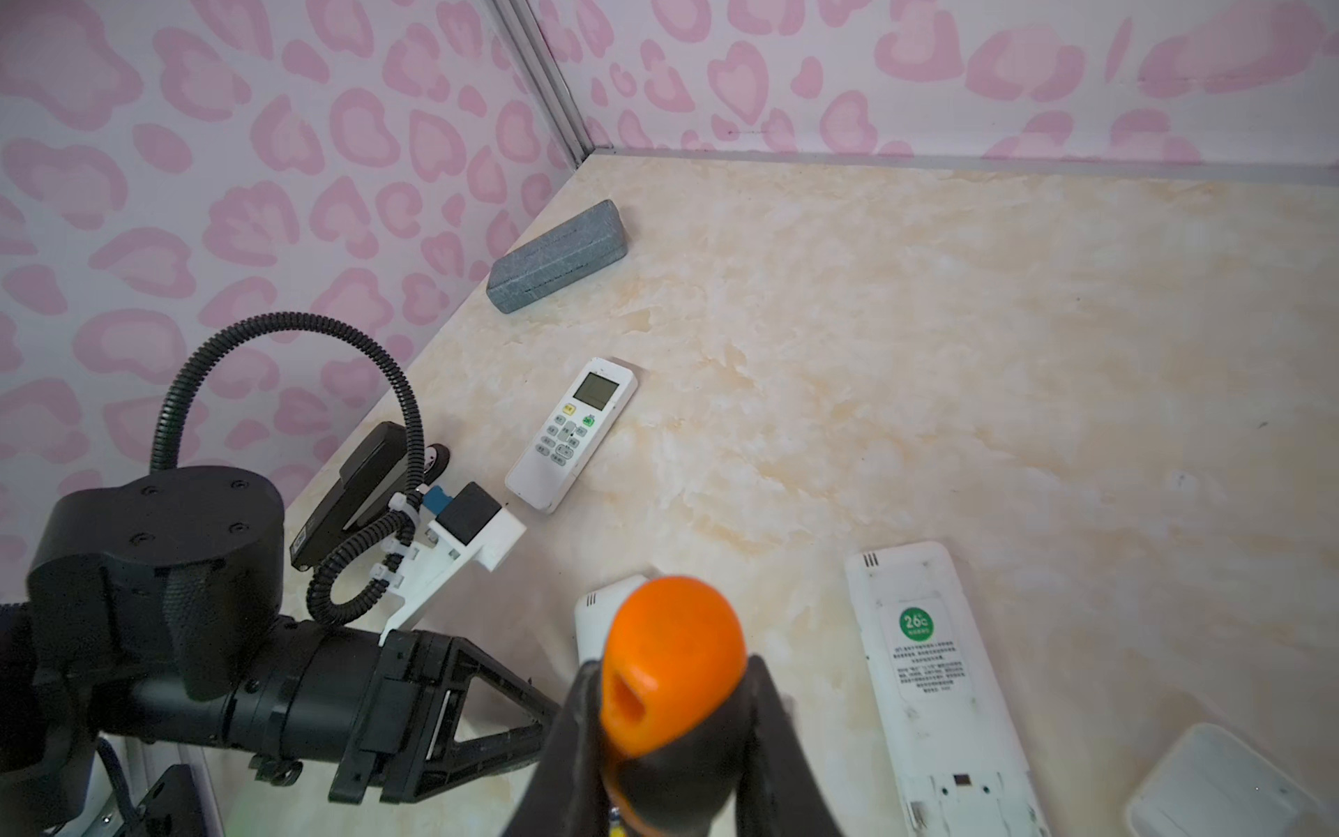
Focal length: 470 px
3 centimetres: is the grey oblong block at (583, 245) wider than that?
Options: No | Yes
Yes
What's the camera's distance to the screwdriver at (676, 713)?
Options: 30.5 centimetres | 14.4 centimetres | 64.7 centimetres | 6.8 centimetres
6.8 centimetres
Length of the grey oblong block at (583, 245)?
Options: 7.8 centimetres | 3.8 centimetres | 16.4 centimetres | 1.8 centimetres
16.4 centimetres
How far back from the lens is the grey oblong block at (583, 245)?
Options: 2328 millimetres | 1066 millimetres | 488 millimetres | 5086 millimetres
488 millimetres
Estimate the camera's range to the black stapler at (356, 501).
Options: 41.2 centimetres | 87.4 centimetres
41.2 centimetres
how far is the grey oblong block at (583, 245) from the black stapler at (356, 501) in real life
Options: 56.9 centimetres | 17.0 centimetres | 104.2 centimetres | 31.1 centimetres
31.1 centimetres
